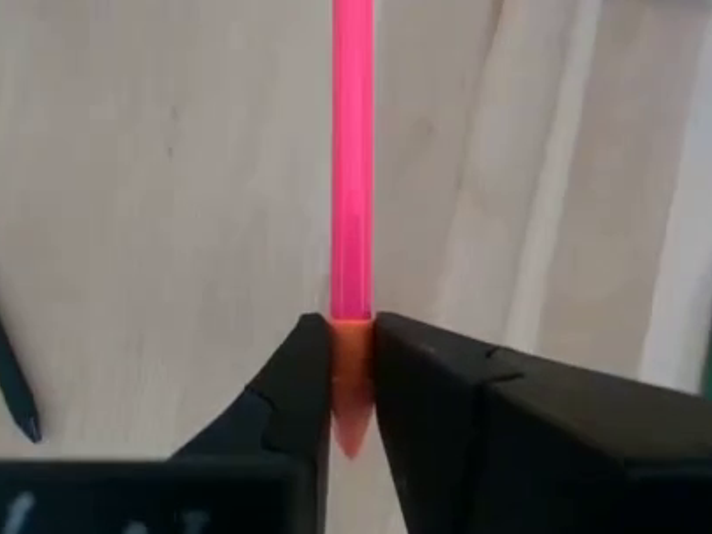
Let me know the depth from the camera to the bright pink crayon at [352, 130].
Around 4.0 in.
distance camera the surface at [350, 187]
About 4.0 in from the camera.
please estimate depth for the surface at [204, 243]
The surface at [204, 243] sits about 9.0 in away.
